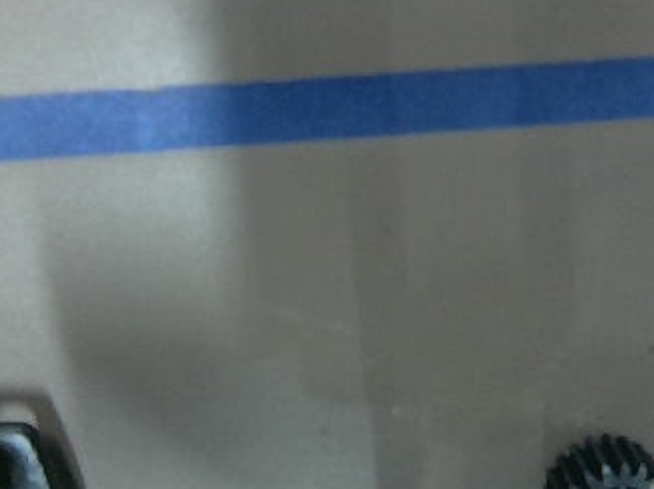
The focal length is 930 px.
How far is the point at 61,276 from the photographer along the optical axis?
156 millimetres

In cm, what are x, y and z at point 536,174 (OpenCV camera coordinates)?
(3.4, -1.2, 15.2)

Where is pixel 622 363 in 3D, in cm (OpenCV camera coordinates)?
(5.2, 2.1, 16.1)

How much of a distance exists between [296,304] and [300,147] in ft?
0.088

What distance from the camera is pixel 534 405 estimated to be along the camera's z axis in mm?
164

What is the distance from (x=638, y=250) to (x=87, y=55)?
0.095m

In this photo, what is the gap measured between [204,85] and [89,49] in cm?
1.8

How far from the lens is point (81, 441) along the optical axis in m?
0.165

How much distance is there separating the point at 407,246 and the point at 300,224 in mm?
18

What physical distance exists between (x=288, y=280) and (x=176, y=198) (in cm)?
2.3

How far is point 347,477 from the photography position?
0.167m

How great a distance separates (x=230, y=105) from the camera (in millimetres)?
148

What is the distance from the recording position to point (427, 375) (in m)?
0.162

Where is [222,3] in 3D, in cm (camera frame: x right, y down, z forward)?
(-1.6, -3.7, 14.4)

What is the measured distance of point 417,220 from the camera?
15.4 cm

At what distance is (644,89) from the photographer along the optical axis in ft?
0.484

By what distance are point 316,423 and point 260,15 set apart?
0.070 m

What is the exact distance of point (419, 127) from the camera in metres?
0.149
